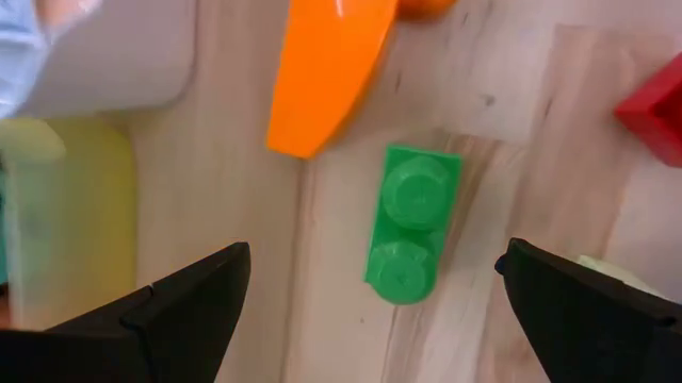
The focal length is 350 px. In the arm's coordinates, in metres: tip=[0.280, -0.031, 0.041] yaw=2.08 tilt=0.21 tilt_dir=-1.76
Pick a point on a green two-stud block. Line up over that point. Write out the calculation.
Green two-stud block: pixel (411, 225)
Going straight down, the gripper lands at: (381, 228)
Error right in the picture ≈ 0.011 m
Error up in the picture ≈ 0.004 m
Picture right, in the arm's axes = (cos(yaw), sin(yaw)) = (cos(2.08), sin(2.08)) = (-0.487, 0.873)
Picture up, in the arm's axes = (-sin(yaw), cos(yaw)) = (-0.873, -0.487)
Move = error right * picture right + error up * picture up = 0.011 * (-0.487, 0.873) + 0.004 * (-0.873, -0.487) = (-0.009, 0.008) m
New position = tip + move = (0.280, -0.031) + (-0.009, 0.008) = (0.271, -0.023) m
Distance to move = sqrt((-0.009)^2 + 0.008^2) = 0.012 m
Lined up before moving (within 0.02 m)? 0.012 < 0.02, so yes
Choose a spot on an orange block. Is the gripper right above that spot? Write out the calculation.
Orange block: pixel (319, 73)
Going straight down, the gripper lands at: (381, 228)
Error right in the picture ≈ -0.023 m
Error up in the picture ≈ 0.059 m
Picture right, in the arm's axes = (cos(yaw), sin(yaw)) = (cos(2.08), sin(2.08)) = (-0.487, 0.873)
Picture up, in the arm's axes = (-sin(yaw), cos(yaw)) = (-0.873, -0.487)
Move = error right * picture right + error up * picture up = -0.023 * (-0.487, 0.873) + 0.059 * (-0.873, -0.487) = (-0.040, -0.049) m
New position = tip + move = (0.280, -0.031) + (-0.040, -0.049) = (0.240, -0.080) m
Distance to move = sqrt((-0.040)^2 + (-0.049)^2) = 0.063 m
Lined up (within 0.02 m)? 0.063 >= 0.02, so no
